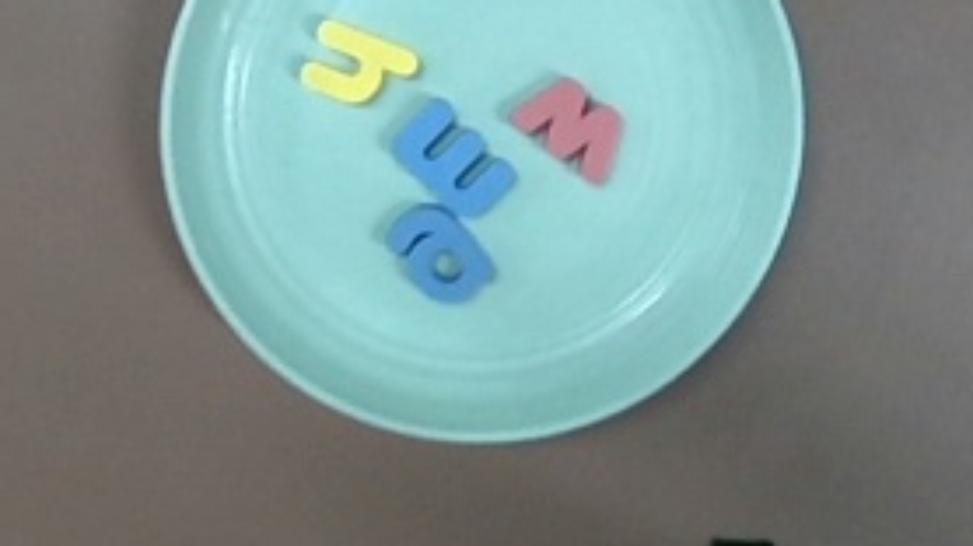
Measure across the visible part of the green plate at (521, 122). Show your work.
Actual size ≈ 19.9 cm
Endpoints: (162, 122), (803, 122)
Size in pixels = 803 - 162 = 641 px
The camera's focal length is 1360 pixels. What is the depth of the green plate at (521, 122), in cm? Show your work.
Distance = focal length · actual size / size in pixels = 1360 · 19.9 / 641 = 42.2 cm
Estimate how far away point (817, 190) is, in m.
0.449
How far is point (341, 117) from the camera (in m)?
0.443
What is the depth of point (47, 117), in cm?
45.0
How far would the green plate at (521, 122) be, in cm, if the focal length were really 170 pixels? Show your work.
Distance = focal length · actual size / size in pixels = 170 · 19.9 / 641 = 5.3 cm
